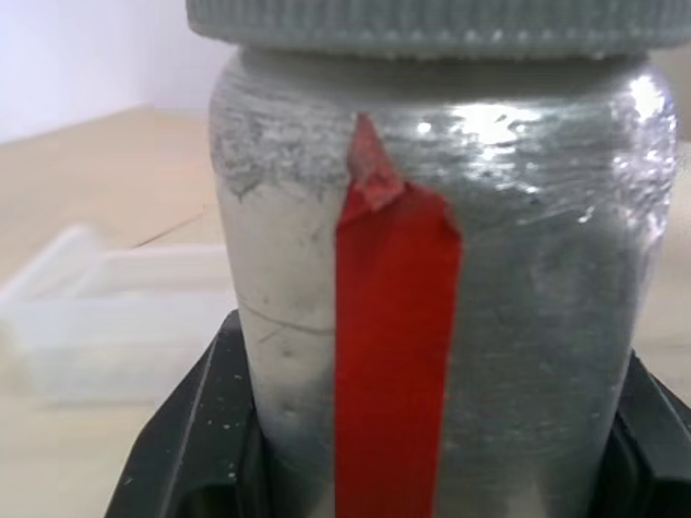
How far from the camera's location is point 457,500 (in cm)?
5.9

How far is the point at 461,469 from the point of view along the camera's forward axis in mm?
57

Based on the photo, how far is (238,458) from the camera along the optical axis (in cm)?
6.0

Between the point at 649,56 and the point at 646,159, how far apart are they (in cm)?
1.1

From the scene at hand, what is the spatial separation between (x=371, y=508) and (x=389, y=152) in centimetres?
3.5

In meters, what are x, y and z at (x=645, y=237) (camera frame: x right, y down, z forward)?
(0.029, -0.002, 0.057)

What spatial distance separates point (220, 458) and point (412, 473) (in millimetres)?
19

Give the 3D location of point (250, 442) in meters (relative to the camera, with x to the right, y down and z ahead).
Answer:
(-0.010, 0.020, 0.062)

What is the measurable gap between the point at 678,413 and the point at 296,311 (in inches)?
1.77

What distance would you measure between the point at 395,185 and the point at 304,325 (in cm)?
1.6

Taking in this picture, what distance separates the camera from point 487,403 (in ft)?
0.18

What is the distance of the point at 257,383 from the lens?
63mm

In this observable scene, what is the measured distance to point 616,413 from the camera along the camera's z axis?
0.214ft

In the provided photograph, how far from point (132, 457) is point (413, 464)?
0.096 ft

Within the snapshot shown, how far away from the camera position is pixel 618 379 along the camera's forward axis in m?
0.06

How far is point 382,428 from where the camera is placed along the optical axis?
0.06 m

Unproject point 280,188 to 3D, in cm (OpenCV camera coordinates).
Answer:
(-0.6, -0.7, 5.8)

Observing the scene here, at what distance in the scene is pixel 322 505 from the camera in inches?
2.51
